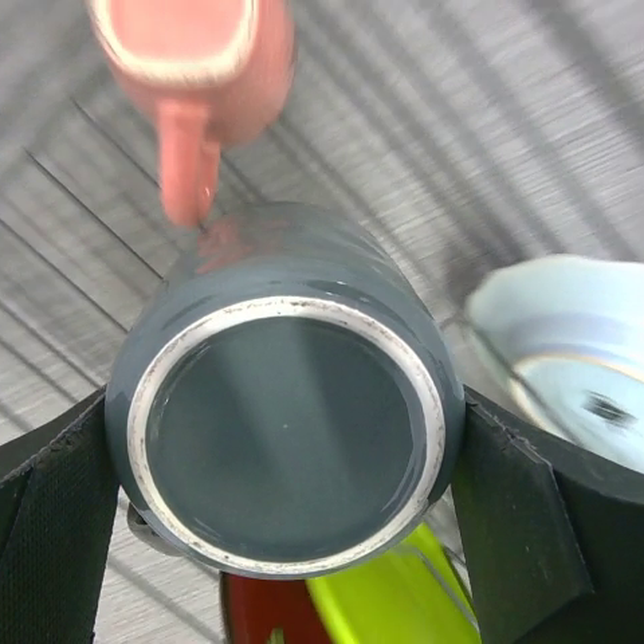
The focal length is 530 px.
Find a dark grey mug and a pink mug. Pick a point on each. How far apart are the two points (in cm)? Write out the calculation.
Dark grey mug: at (285, 408), depth ≈ 11.2 cm
Pink mug: at (204, 66), depth ≈ 14.0 cm
Gap in the image plane ≈ 9.0 cm
Depth gap = 14.0 - 11.2 = 2.8 cm
Straight-line distance = √(gap in the image plane² + depth gap²) = √(9.0² + 2.8²) = 9.4 cm
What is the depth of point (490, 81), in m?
0.251
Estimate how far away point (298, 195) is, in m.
0.259
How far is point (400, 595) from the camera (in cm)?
20.9
